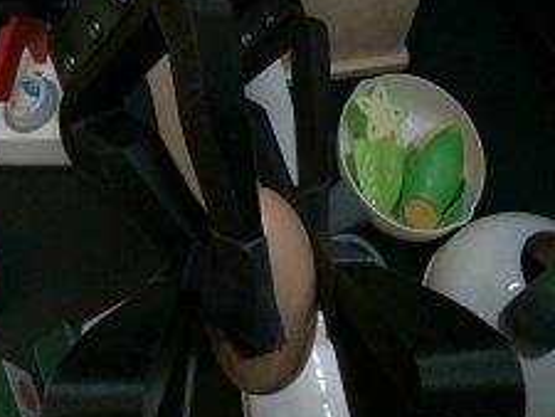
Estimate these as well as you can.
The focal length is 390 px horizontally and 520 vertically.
> Assuming x increases rightward, does the small white round bowl near (427,104) have a larger x-coordinate than the image's centre pixel?
yes
> Between the small white round bowl near (427,104) and the image centre, which has the larger pixel x-coordinate, the centre or the object?
the object
